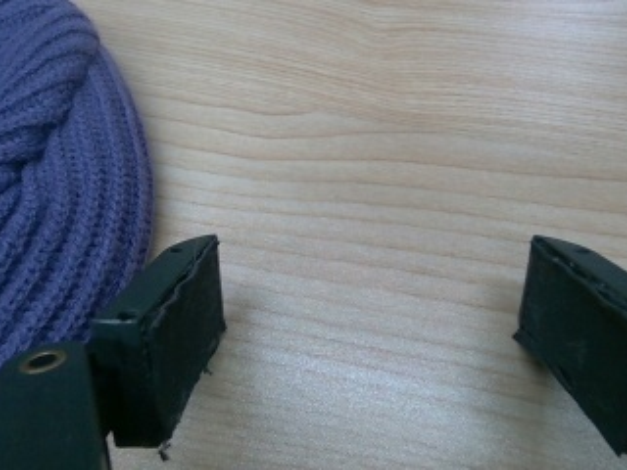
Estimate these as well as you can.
From this vantage point, how far off is pixel (567, 118)?

0.133 m

Quick one: depth of pixel (490, 361)?

0.097 m

Answer this for the image: pixel (461, 363) closer to the camera than pixel (187, 136)? Return a boolean.

True

Depth reading at pixel (418, 449)?

0.090 m

What's the camera's distance to pixel (477, 292)?

0.106 m

Depth estimate for pixel (126, 218), please.

0.114 m

Tell me how far it is between pixel (461, 363) and pixel (567, 118).

0.090 m

